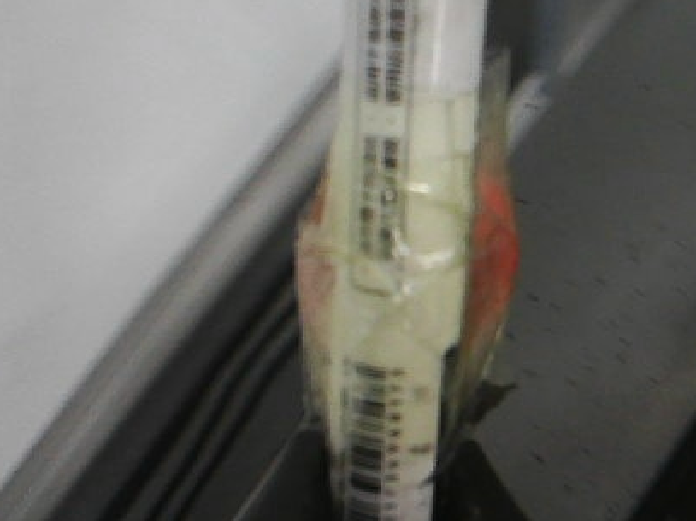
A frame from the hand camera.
Between the surface at (442, 89) and the surface at (517, 480), the one lying at greater depth is the surface at (517, 480).
The front-to-back separation from the surface at (336, 294) back to the surface at (50, 125) is 11 cm.
Out of the surface at (385, 176) and the surface at (631, 207), closest to the camera is the surface at (385, 176).
The distance from the camera to the surface at (31, 96) is 20 cm.
